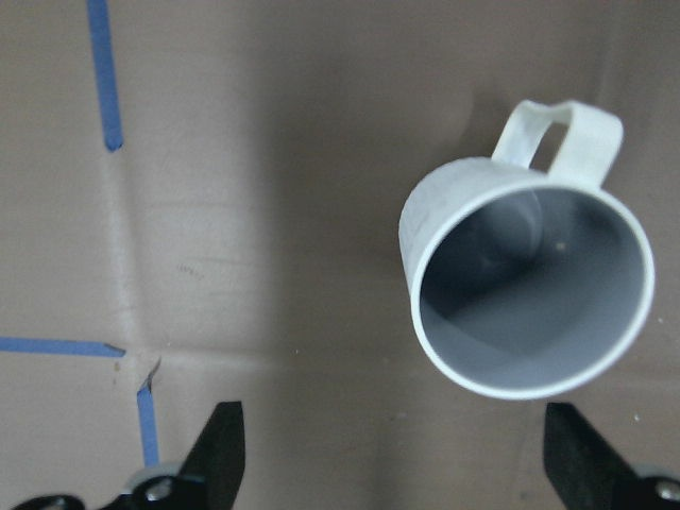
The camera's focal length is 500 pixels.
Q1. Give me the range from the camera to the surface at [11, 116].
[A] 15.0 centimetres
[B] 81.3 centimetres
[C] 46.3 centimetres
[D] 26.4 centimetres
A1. [D]

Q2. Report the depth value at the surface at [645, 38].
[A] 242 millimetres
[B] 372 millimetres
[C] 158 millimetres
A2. [A]

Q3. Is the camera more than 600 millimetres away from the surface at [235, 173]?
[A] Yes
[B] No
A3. [B]

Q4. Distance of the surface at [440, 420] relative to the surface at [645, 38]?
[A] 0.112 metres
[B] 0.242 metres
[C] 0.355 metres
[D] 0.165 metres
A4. [B]

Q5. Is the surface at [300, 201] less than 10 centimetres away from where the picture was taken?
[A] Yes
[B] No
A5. [B]

